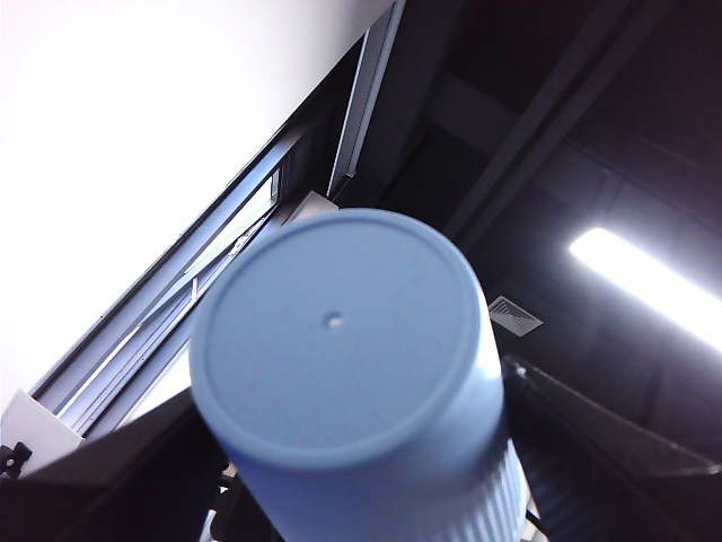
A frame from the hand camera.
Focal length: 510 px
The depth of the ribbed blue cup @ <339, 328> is 4 inches.
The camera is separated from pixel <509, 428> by 5 inches.
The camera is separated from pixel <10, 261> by 42 inches.
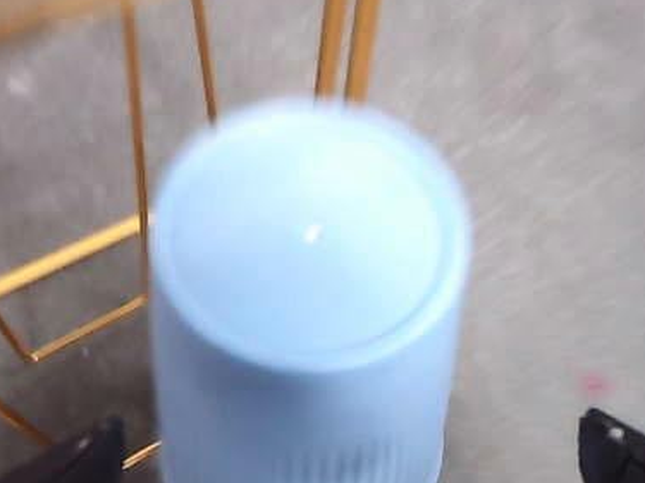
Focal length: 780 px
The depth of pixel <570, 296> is 12 inches.
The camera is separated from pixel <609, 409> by 11 inches.
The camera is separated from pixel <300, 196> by 6 inches.
